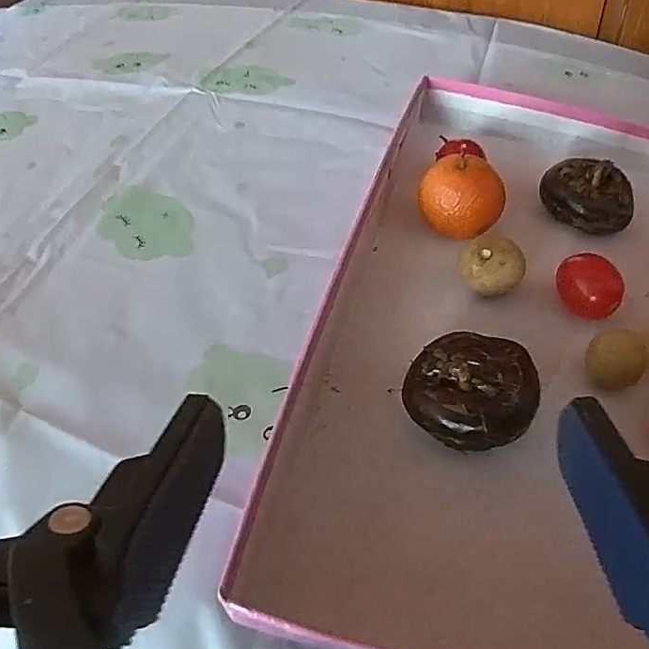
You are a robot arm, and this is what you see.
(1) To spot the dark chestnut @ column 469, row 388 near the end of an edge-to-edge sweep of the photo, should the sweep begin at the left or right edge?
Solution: Left.
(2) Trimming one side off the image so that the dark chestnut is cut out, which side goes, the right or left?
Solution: Right.
